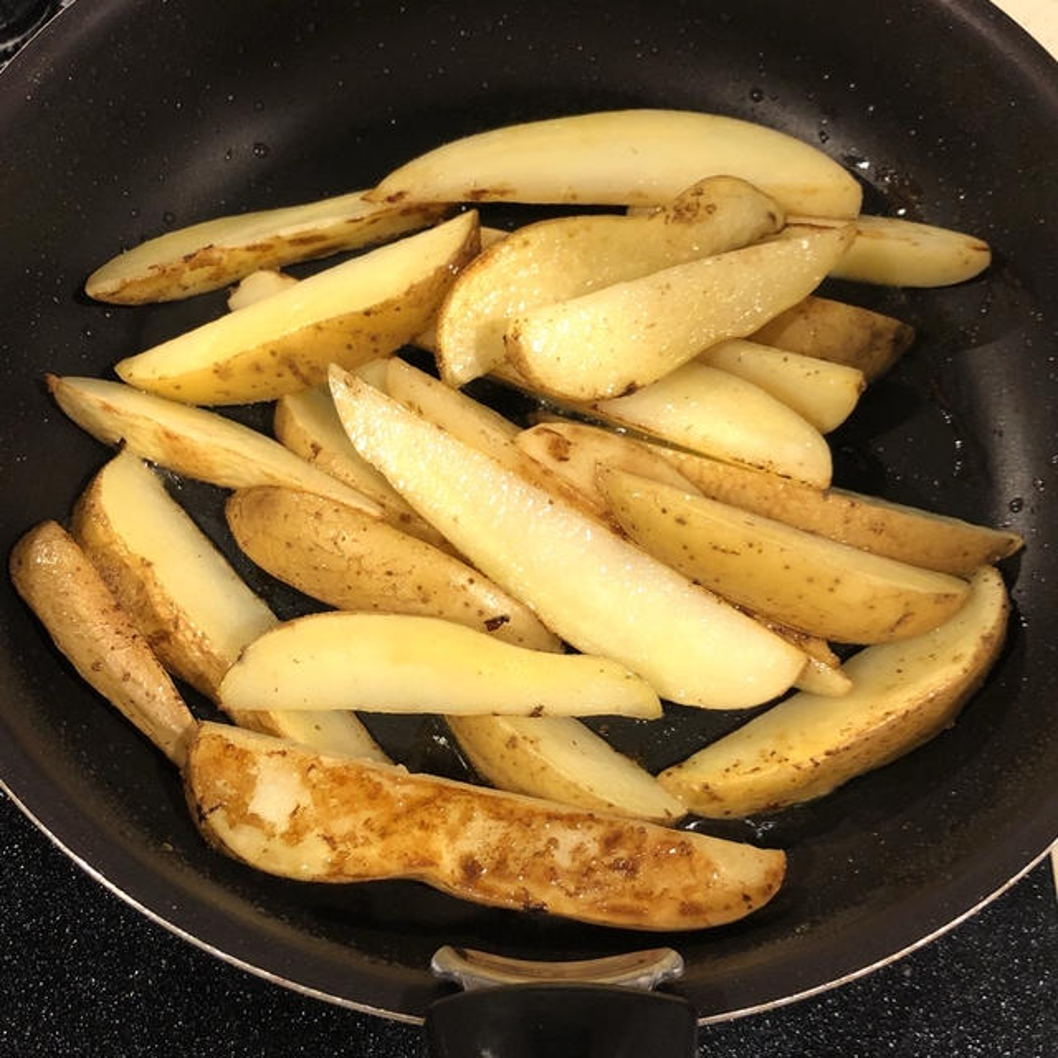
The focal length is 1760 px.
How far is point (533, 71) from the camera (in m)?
0.448
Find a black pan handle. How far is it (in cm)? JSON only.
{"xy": [559, 1007], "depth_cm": 34.0}
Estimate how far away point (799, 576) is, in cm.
37.8
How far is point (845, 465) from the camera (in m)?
0.431
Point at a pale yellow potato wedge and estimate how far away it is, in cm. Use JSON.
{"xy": [462, 838], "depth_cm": 36.7}
